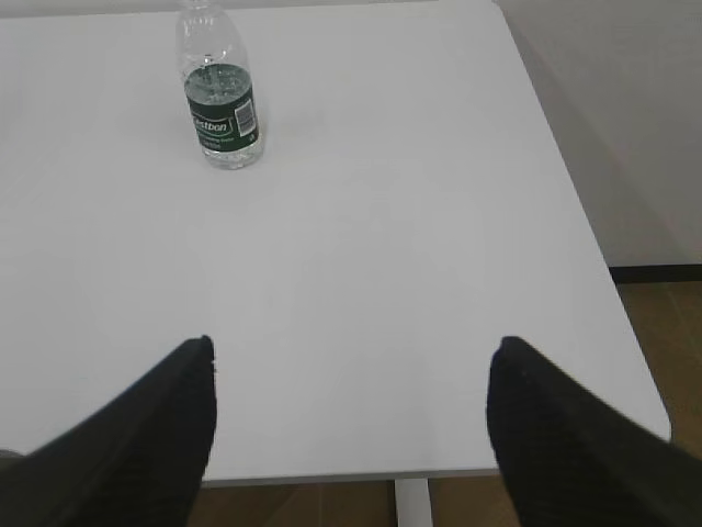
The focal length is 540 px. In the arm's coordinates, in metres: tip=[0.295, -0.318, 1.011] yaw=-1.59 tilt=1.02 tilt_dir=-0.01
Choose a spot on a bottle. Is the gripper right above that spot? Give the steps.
Bottle: at (215, 76)
Where the gripper would land: (347, 515)
Offset right in the picture ≈ -0.106 m
Offset up in the picture ≈ 0.321 m
Picture right, in the arm's axes = (cos(yaw), sin(yaw)) = (cos(-1.59), sin(-1.59)) = (-0.019, -1.000)
Picture up, in the arm's axes = (-sin(yaw), cos(yaw)) = (1.000, -0.019)
Move = offset right × picture right + offset up × picture up = -0.106 × (-0.019, -1.000) + 0.321 × (1.000, -0.019) = (0.323, 0.100) m
Target = tip + move = (0.295, -0.318) + (0.323, 0.100) = (0.618, -0.218) m
Length of the move = √(0.323² + 0.100²) = 0.338 m
Lined up (within 0.02 m)? 0.338 ≥ 0.02, so no
